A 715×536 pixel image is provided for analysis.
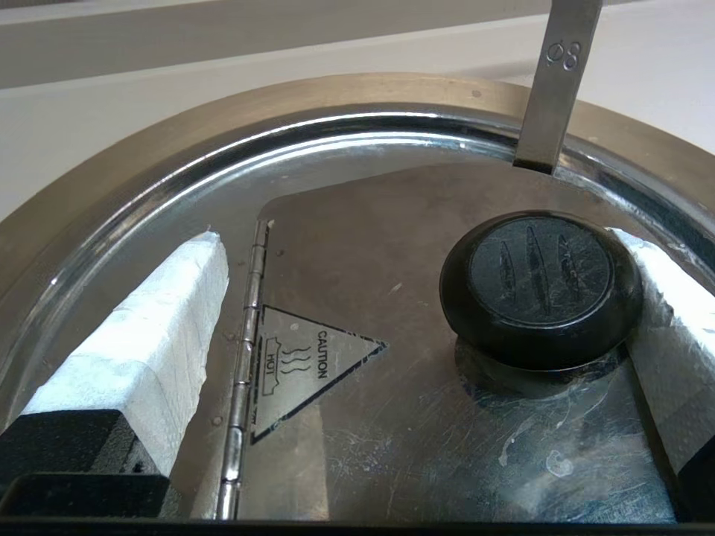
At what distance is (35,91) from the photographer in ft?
0.838

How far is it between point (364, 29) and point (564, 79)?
0.143 meters

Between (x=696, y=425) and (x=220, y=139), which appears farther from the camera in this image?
(x=220, y=139)

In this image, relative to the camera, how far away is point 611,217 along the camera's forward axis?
0.542ft

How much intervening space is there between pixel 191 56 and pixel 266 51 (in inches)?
1.57

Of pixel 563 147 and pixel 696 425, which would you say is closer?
pixel 696 425

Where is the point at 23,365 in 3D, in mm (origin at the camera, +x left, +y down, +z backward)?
(94, 27, -138)

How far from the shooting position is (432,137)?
0.200 meters

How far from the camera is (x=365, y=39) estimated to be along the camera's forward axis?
27.3cm

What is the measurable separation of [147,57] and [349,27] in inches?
4.35

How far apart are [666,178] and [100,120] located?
0.807 feet

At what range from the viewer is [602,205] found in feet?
0.556

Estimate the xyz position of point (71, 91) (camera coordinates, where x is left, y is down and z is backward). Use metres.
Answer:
(0.148, -0.092, -0.255)

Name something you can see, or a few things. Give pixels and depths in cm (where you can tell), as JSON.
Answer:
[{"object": "matt black plastic-looking knob", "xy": [539, 287]}, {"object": "countertop well", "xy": [79, 194], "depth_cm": 17.8}, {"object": "stainless lid", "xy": [369, 417]}]

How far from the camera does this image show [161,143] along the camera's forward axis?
19.8 centimetres

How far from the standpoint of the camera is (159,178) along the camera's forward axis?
0.594ft

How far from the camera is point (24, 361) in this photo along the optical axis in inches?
5.44

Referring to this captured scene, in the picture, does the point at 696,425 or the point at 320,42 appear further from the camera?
the point at 320,42
